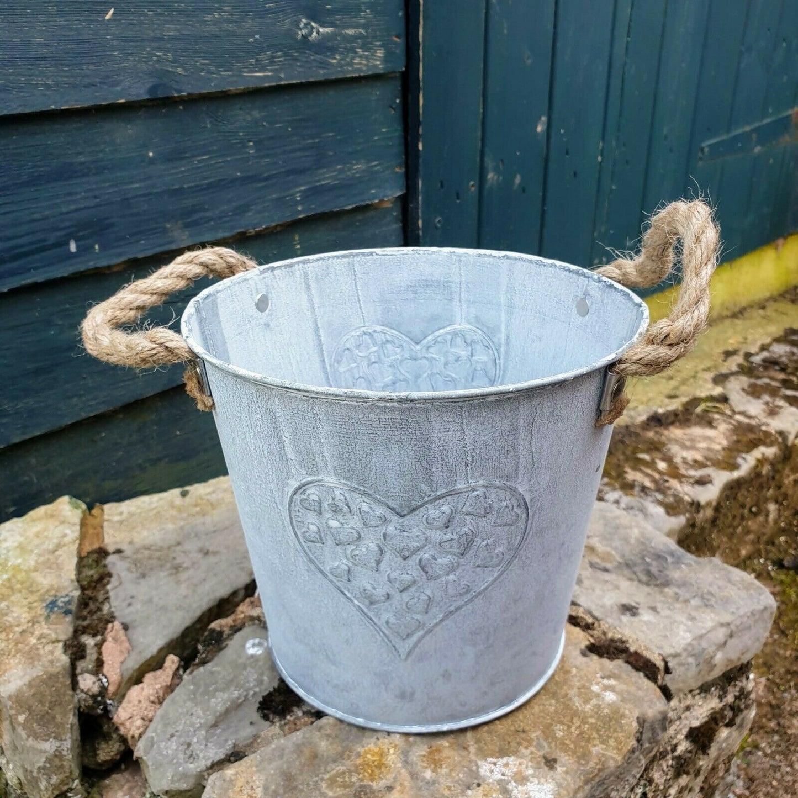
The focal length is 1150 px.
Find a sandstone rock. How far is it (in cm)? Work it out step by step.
Location: (173, 570)
Endpoints: (119, 697), (206, 482)
Size in the image = sqrt((206 - 119)^2 + (697 - 482)^2) = 232 px
Real size: about 14.5 cm
Depth = focal length * real size / size in the image = 1150 * 14.5 / 232 = 71.9 cm
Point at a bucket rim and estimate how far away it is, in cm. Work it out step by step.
Location: (410, 396)
Endpoints: (180, 333), (646, 323)
Size in the image = sqrt((646 - 180)^2 + (333 - 323)^2) = 466 px
Real size: about 20.3 cm
Depth = focal length * real size / size in the image = 1150 * 20.3 / 466 = 50.1 cm
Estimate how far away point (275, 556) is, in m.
0.562
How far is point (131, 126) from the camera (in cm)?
73.9
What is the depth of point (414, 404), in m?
0.487
